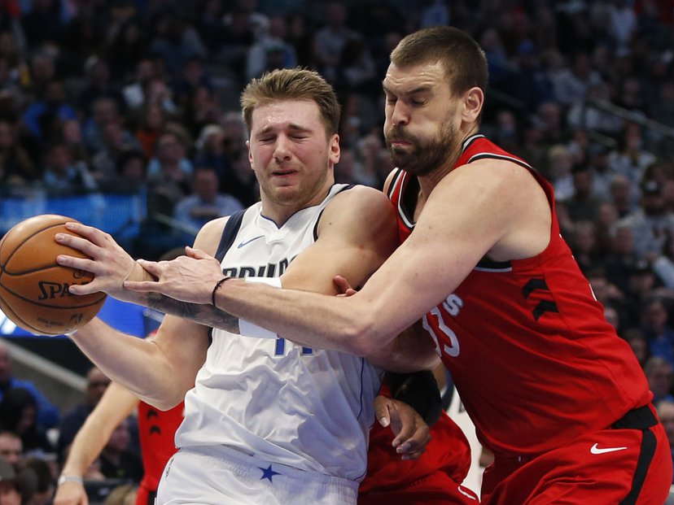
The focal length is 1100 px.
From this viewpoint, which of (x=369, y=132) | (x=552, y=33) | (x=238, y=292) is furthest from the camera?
(x=552, y=33)

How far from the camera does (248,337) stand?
12.3ft

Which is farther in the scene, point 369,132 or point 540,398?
point 369,132

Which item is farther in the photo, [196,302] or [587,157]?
[587,157]

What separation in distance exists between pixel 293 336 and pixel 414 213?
32.7 inches

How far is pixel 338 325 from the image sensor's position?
132 inches

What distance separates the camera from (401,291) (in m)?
3.38

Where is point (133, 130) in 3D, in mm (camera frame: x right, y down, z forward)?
(-2279, -1370, 12275)

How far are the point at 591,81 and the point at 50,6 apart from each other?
27.0ft

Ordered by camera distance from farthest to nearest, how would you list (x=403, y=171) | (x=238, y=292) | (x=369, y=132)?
1. (x=369, y=132)
2. (x=403, y=171)
3. (x=238, y=292)

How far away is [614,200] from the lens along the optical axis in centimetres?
1347

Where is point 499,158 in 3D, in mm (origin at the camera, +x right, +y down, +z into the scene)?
(534, -311, 3611)

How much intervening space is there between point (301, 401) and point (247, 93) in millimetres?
1177

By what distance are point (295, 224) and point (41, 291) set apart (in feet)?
3.18

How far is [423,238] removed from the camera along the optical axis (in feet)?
11.3

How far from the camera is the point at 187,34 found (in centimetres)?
1444

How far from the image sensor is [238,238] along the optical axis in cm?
406

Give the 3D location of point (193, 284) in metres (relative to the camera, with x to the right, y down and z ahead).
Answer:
(-0.45, 0.10, 3.42)

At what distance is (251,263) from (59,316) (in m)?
0.74

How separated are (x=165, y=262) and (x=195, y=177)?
7609 millimetres

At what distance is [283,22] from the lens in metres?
15.1

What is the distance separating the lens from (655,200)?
43.1ft

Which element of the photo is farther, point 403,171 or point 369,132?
point 369,132
